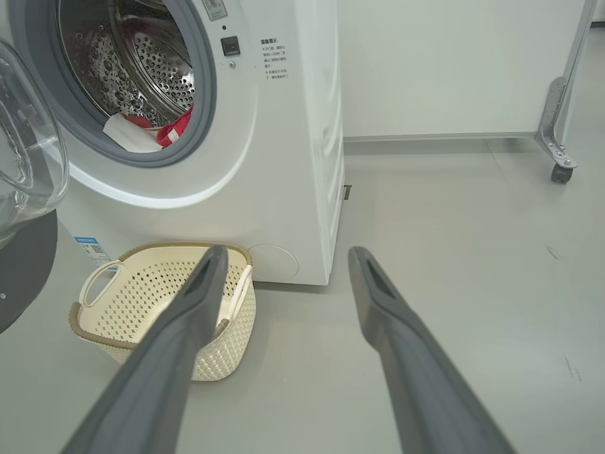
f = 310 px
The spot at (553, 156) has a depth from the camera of 83.9cm.
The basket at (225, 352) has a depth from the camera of 45.0cm.
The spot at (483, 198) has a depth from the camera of 81.5cm.
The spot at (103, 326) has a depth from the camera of 49.7cm.
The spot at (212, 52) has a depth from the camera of 40.5cm.
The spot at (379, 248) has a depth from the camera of 70.8cm.
